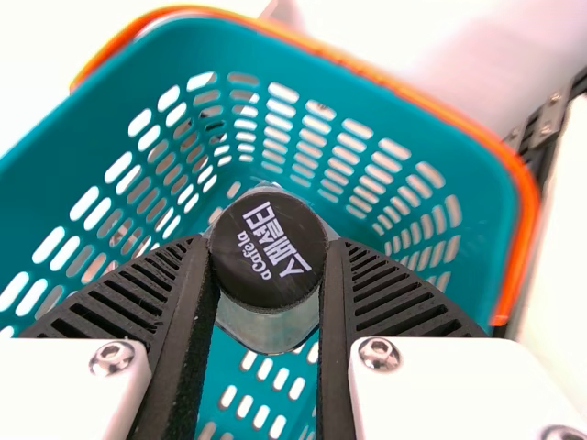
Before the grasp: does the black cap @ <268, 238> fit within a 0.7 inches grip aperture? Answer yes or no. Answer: no
